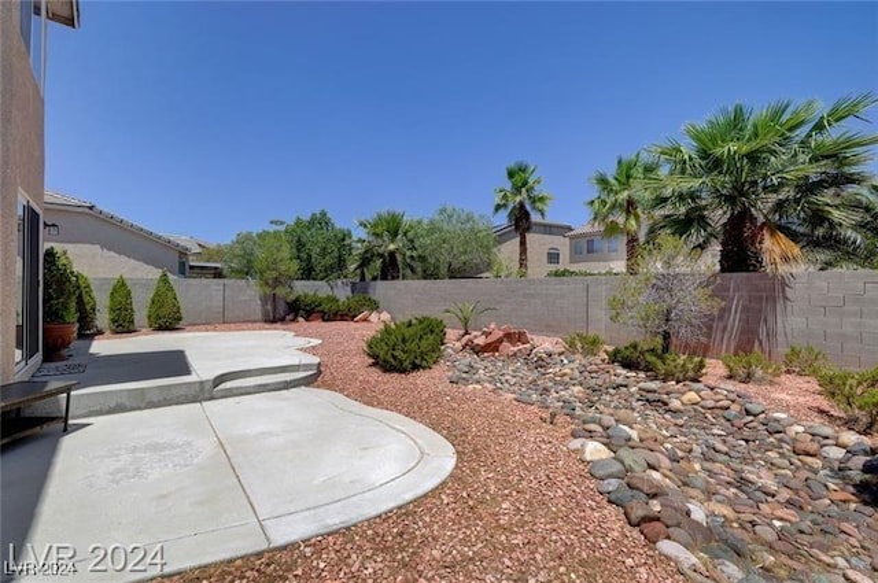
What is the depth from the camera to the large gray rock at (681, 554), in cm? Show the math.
Opposite edges: (657, 541), (701, 568)
Real size across the view: about 34.4 cm
Size in the image = sqrt((701 - 657)^2 + (568 - 541)^2) = 52 px
Focal length: about 410 px
Distance from the camera = focal length * real size / size in the image = 410 * 34.4 / 52 = 271.2 cm
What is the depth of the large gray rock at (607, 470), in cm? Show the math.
Opposite edges: (588, 470), (625, 468)
Real size across the view: about 32.9 cm
Size in the image = sqrt((625 - 588)^2 + (470 - 468)^2) = 37 px
Distance from the camera = focal length * real size / size in the image = 410 * 32.9 / 37 = 364.6 cm
